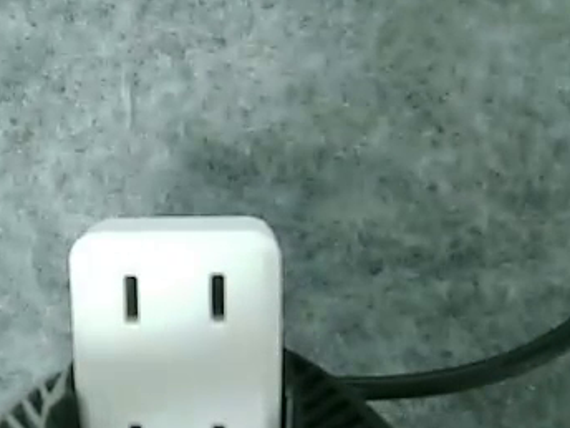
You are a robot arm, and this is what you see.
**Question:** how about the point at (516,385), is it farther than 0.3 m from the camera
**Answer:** no

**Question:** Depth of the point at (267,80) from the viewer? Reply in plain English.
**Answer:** It's 0.132 m away.

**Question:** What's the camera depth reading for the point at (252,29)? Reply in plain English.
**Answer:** Maybe 0.131 m.

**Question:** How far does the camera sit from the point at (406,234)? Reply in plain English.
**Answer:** That's 0.138 m.

